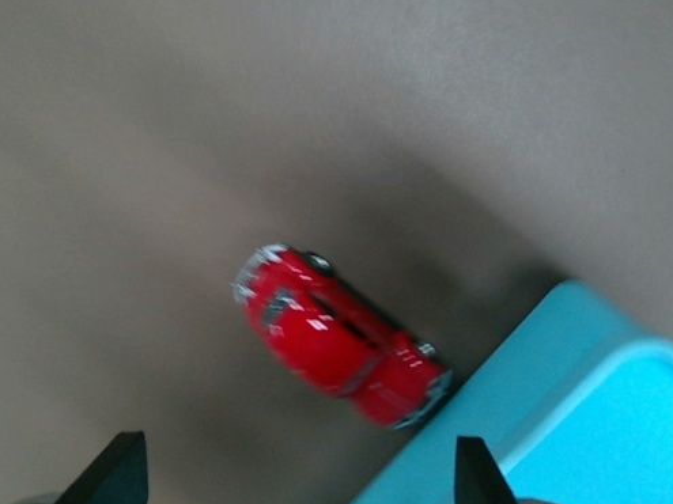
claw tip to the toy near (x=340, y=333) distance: 8.2 centimeters
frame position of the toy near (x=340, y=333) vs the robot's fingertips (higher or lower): higher
